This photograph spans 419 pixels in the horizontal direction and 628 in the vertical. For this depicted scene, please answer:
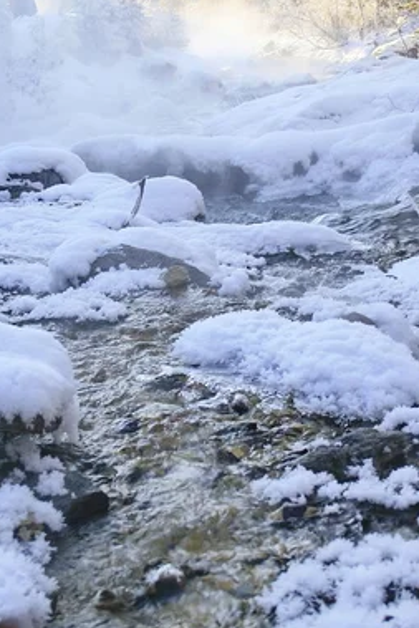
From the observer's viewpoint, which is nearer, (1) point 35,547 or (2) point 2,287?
(1) point 35,547

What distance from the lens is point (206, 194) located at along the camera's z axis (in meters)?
9.40

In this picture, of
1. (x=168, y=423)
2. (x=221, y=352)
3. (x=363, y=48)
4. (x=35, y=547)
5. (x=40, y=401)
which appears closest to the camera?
(x=35, y=547)

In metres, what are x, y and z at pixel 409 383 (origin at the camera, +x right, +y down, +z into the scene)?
(0.87, 0.30, 2.99)

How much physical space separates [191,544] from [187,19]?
4357cm

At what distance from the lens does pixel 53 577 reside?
76.9 inches

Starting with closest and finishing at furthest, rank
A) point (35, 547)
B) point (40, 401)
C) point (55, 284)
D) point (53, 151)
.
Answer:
point (35, 547) < point (40, 401) < point (55, 284) < point (53, 151)

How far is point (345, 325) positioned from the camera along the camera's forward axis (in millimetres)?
3492

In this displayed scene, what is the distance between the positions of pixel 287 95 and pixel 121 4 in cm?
1791

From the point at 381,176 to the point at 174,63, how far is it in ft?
70.9

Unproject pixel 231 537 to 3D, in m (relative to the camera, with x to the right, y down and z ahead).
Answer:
(0.07, 0.70, 2.14)

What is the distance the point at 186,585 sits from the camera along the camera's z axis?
194 centimetres

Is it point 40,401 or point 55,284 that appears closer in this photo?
point 40,401

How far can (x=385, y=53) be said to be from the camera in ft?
63.1

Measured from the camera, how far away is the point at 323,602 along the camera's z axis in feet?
5.96

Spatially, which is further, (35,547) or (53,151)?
(53,151)

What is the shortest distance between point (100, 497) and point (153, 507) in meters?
0.18

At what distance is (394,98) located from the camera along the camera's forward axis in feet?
35.0

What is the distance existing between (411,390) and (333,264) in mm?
2512

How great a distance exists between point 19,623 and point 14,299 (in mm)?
3279

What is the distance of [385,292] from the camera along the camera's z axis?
4473 mm

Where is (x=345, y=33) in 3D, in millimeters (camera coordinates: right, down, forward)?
(5306, -10972, 26608)

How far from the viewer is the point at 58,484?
2.36m
